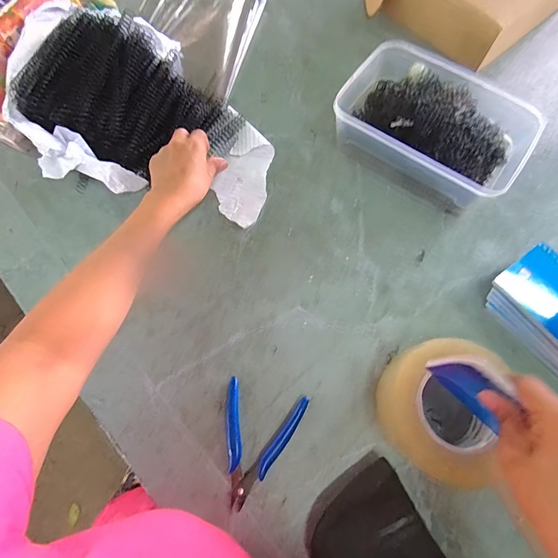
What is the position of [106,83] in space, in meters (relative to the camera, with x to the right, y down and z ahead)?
(-0.212, -0.240, 0.427)

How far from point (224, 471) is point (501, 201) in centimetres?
48.1

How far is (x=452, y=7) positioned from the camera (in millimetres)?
511

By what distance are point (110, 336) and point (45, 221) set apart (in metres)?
0.226

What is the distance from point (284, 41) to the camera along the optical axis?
580 mm

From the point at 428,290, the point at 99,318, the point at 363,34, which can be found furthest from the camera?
the point at 363,34

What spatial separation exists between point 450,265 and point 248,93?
389 mm

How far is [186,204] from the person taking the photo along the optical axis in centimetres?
38.7

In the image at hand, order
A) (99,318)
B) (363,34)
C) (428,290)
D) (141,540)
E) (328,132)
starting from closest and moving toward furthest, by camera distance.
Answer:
(141,540)
(99,318)
(428,290)
(328,132)
(363,34)

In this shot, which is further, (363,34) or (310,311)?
(363,34)

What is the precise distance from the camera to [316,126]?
0.512 meters

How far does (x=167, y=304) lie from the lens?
41.5 cm

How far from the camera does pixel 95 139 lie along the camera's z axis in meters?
0.423

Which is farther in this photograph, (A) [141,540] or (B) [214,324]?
(B) [214,324]

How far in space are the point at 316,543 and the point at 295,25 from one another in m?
0.732

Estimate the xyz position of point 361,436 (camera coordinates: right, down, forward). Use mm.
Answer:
(88, 166, 366)

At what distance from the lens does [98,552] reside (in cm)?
19.2

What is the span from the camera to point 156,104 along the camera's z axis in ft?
1.525

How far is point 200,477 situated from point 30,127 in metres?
0.432

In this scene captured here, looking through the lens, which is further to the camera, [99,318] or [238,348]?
[238,348]

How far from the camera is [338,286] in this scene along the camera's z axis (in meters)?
0.425

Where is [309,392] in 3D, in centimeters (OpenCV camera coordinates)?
(3.3, 12.5, 38.2)

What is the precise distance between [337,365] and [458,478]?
0.487 feet
